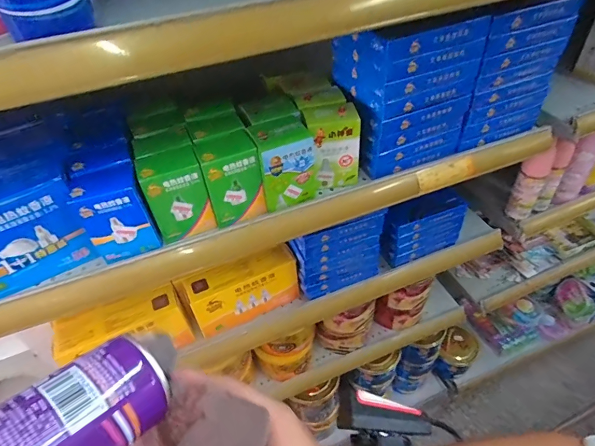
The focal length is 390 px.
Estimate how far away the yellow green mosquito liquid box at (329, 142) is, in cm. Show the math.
Edges: (328, 105), (346, 187)
Actual size ~ 11.0 cm
Size in the image = sqrt((346 - 328)**2 + (187 - 105)**2) = 84 px
Depth = focal length * actual size / size in the image = 390 * 11.0 / 84 = 51.1 cm
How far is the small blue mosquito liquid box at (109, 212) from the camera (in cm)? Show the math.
Edges: (93, 172), (127, 258)
Actual size ~ 10.7 cm
Size in the image = sqrt((127 - 93)**2 + (258 - 172)**2) = 92 px
Depth = focal length * actual size / size in the image = 390 * 10.7 / 92 = 45.4 cm
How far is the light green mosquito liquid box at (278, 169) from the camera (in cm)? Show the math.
Edges: (275, 119), (296, 204)
Actual size ~ 11.1 cm
Size in the image = sqrt((296 - 275)**2 + (204 - 119)**2) = 88 px
Depth = focal length * actual size / size in the image = 390 * 11.1 / 88 = 49.2 cm
